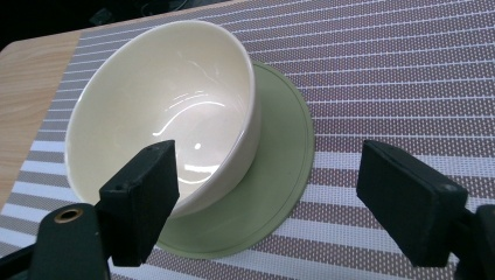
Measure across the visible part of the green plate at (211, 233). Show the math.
Real size: about 13.3 cm
Edge pixels: (207, 258), (298, 91)
Size in the image = sqrt((298 - 207)^2 + (258 - 91)^2) = 190 px
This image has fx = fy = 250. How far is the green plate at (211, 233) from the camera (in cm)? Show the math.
Distance from the camera = focal length * real size / size in the image = 250 * 13.3 / 190 = 17.5 cm
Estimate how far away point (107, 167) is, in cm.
16.5
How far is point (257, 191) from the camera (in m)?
0.17
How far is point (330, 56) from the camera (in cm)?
19.5
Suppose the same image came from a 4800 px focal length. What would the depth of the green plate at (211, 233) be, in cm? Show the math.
Distance from the camera = focal length * real size / size in the image = 4800 * 13.3 / 190 = 336.0 cm
